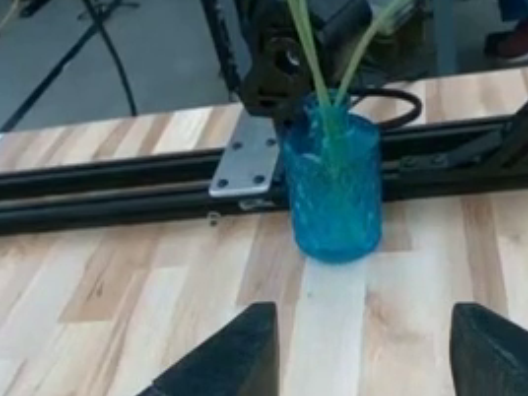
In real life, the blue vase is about 10.6 centimeters long.
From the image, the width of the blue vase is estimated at 6.3 centimeters.
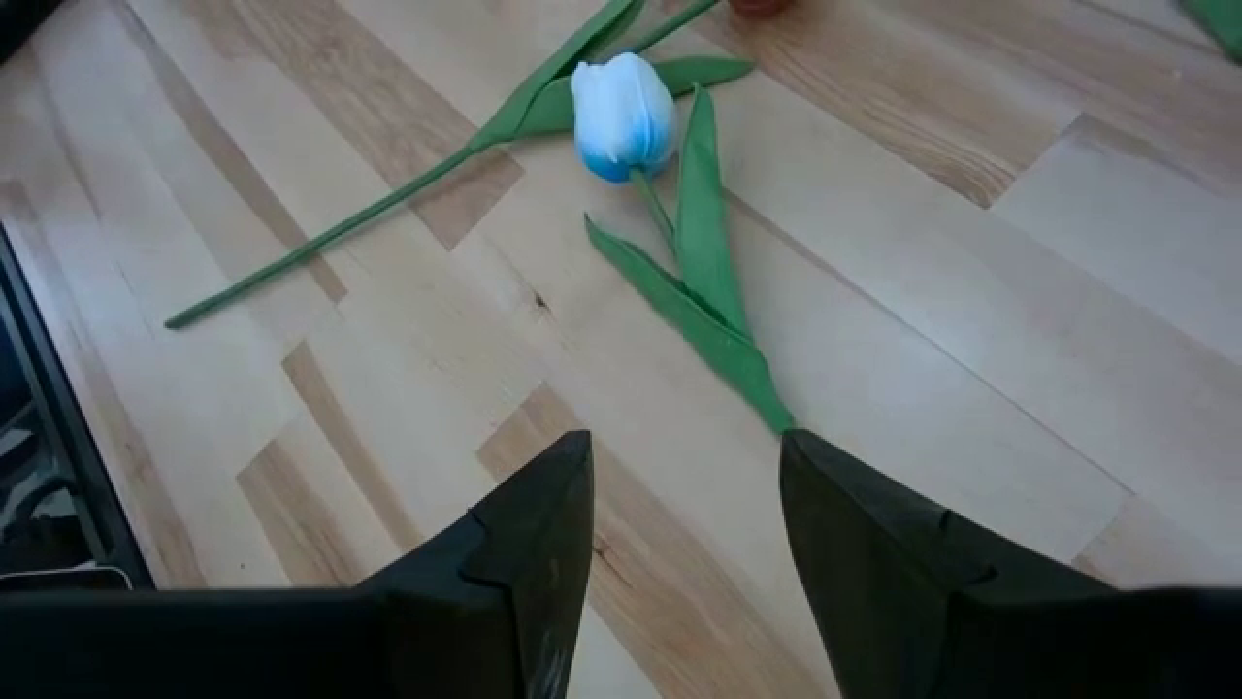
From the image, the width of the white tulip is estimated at 3.6 centimeters.
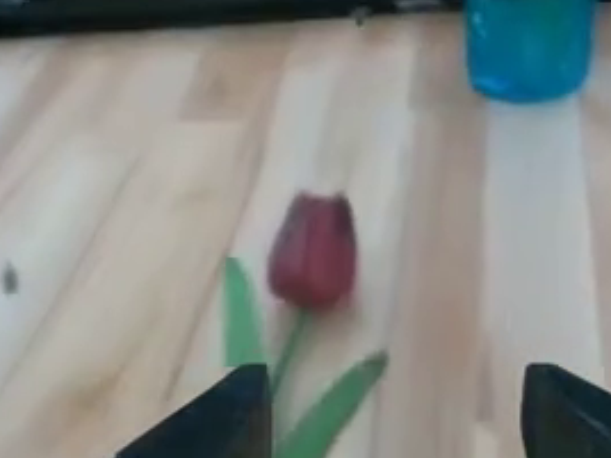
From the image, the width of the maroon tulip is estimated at 3.2 centimeters.
